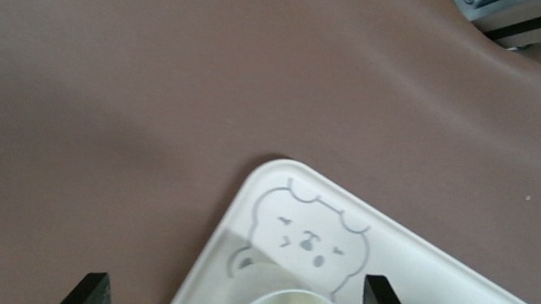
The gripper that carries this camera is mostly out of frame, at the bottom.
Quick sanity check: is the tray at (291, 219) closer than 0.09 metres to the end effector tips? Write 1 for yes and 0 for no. 0
